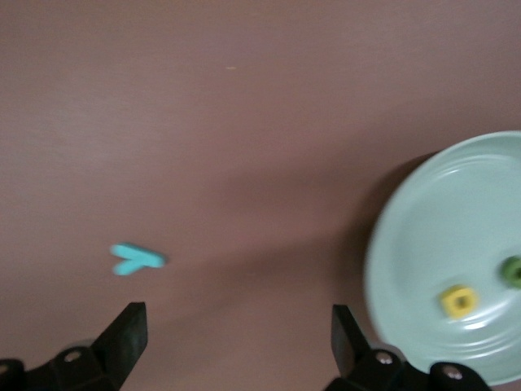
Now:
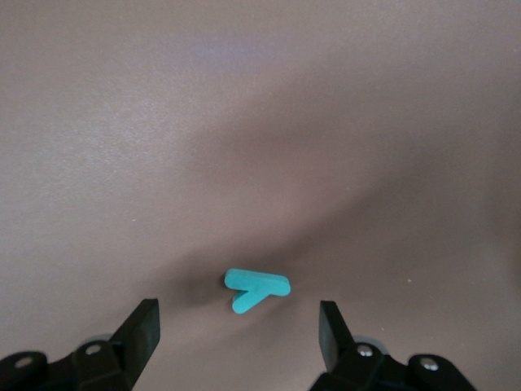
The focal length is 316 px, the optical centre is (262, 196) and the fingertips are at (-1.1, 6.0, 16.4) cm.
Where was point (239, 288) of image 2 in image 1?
[122, 256]
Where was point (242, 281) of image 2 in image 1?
[127, 252]
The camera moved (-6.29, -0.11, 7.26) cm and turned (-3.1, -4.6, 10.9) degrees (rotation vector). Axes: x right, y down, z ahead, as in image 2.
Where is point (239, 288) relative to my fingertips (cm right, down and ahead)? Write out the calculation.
Same point in image 1: (122, 256)
Lens distortion: small
Corrected for the turn = (122, 256) rotated by (3.1, 4.6, -10.9) degrees = (164, 259)
Disparity in x = 164 - 239 = -75 px
Pixels from centre = 164 - 262 = -98 px
Depth = (focal length * move right - pixels from centre * move ahead) / disparity = (316 * (-6.29) - (-98) * 7.26) / (-75) = (-1987.64 - (-711.48)) / (-75) = -1276.16 / (-75) = 17.0 cm
Right of the camera = (x - centre x) * depth / focal length = (239 - 262) * 17.0 / 316 = -1.2 cm
Down from the camera = (y - centre y) * depth / focal length = (288 - 196) * 17.0 / 316 = 4.9 cm
From the fingertips = (right, down, depth) - fingertips = (-1.2, 4.9, 17.0) - (-1.1, 6.0, 16.4) = (-0.1, -1.1, 0.6) cm
Between the fingers? maybe
